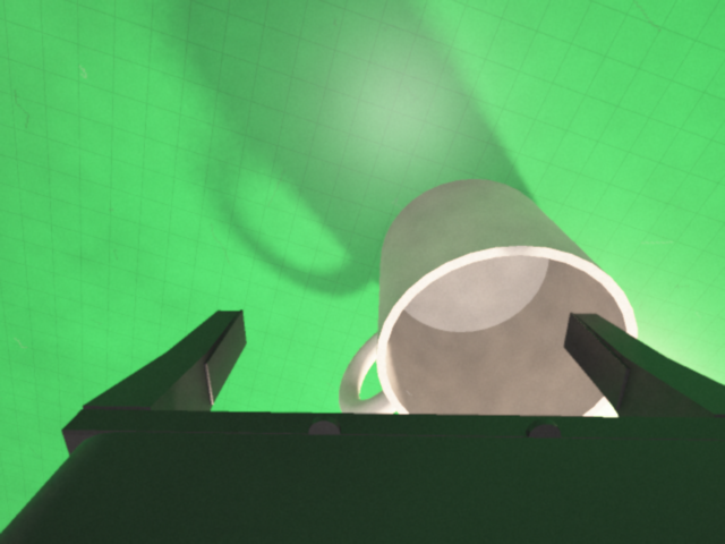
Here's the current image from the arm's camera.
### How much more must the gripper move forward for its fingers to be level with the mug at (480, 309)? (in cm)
9 cm

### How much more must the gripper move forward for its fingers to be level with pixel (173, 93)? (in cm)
9 cm

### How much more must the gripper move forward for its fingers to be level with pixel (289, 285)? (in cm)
10 cm

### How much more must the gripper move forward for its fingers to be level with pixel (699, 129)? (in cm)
8 cm

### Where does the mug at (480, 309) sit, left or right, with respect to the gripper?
right

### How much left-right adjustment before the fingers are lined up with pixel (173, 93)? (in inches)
4 in to the left

